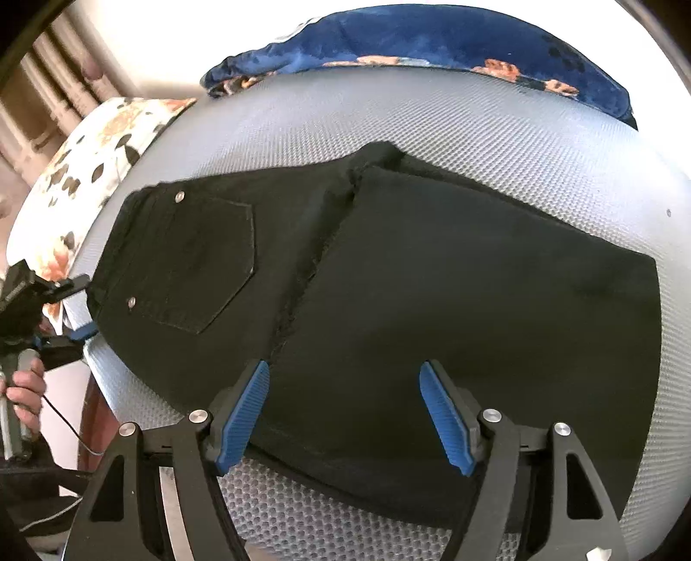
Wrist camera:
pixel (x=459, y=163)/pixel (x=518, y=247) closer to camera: pixel (x=518, y=247)
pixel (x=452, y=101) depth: 23cm
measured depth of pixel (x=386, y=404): 13cm
